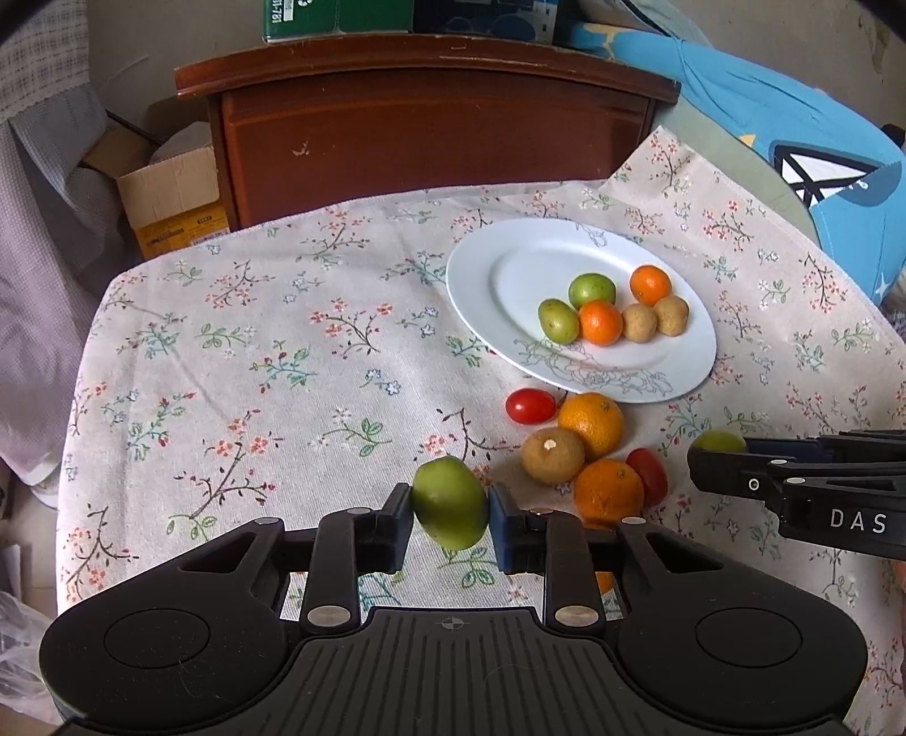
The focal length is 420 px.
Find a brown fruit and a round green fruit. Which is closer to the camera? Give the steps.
Brown fruit: at (552, 454), depth ~ 18.5 cm
Round green fruit: at (447, 492), depth ~ 14.1 cm
Compare the depths: 14.1 < 18.5
Closer: round green fruit
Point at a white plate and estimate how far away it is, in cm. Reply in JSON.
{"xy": [492, 282], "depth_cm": 29.1}
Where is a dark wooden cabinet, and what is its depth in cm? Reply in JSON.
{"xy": [430, 131], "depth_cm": 32.4}
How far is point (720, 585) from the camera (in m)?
0.061
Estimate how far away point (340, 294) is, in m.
0.282
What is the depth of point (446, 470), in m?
0.146
